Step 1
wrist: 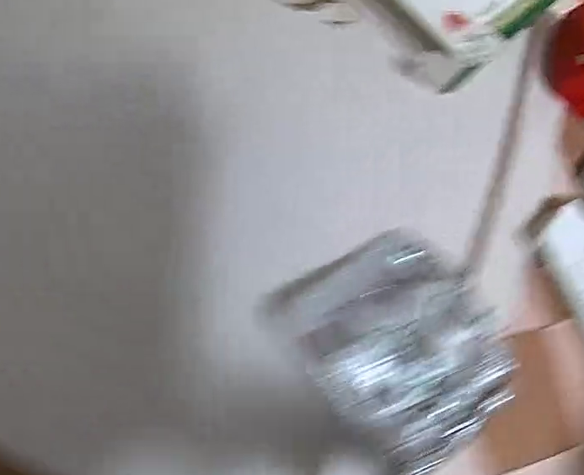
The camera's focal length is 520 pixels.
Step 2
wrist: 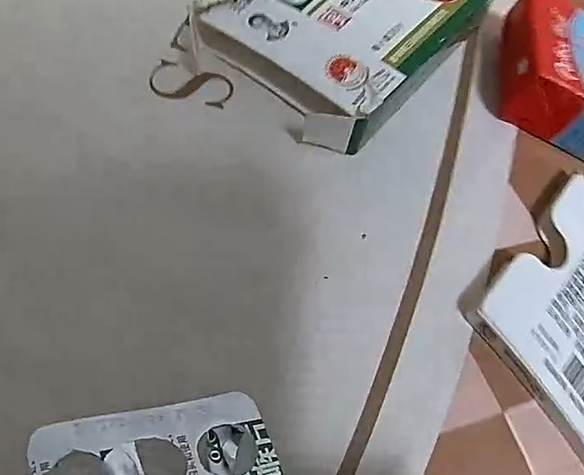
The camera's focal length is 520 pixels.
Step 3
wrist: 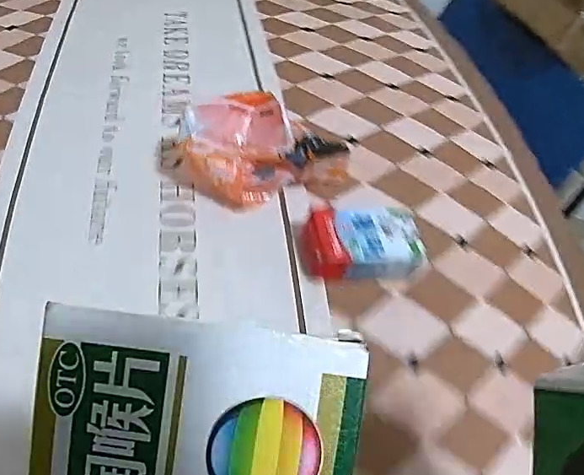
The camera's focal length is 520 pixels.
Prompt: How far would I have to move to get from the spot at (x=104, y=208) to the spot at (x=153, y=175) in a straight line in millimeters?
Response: Approx. 54 mm

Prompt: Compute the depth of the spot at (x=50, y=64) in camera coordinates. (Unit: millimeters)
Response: Approx. 515 mm

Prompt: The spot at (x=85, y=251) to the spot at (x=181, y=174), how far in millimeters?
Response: Approx. 111 mm

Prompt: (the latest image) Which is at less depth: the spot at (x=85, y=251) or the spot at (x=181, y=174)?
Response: The spot at (x=85, y=251)

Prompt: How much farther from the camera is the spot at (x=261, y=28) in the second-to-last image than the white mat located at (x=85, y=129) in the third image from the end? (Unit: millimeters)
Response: 23 mm

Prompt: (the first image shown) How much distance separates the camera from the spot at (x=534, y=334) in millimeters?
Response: Approx. 161 mm

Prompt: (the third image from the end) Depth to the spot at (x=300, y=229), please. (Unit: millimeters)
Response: Approx. 144 mm

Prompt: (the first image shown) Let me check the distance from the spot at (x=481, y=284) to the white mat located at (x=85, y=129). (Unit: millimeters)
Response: Approx. 126 mm

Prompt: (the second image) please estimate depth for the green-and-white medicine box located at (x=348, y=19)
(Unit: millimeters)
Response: Approx. 161 mm

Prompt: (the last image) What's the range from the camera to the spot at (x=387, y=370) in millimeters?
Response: Approx. 355 mm

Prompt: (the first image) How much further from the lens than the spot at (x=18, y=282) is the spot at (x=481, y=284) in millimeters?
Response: Approx. 37 mm

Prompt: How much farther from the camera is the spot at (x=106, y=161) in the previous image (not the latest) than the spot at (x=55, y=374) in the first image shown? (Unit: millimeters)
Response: 29 mm

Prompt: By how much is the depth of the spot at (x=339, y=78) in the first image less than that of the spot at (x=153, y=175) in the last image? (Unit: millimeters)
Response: 265 mm

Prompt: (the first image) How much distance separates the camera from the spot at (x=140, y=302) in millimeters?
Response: Approx. 128 mm

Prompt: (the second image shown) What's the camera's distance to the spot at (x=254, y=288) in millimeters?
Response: Approx. 137 mm

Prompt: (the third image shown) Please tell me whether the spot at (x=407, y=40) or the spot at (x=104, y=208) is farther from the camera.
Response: The spot at (x=407, y=40)

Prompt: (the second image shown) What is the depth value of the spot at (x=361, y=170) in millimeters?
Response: Approx. 152 mm

